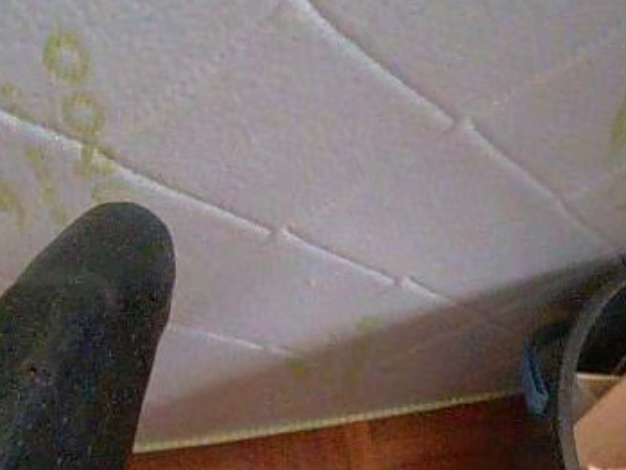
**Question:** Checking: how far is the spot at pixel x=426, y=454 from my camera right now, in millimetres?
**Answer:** 631 mm

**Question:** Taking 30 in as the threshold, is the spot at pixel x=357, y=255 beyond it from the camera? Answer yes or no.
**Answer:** no

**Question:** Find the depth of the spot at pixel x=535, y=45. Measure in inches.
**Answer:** 9.7 in

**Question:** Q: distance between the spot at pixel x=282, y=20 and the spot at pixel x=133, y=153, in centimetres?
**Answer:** 8.0 cm

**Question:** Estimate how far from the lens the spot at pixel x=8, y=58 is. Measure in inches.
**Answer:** 8.6 in

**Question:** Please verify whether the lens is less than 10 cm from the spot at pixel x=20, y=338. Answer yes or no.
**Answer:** yes

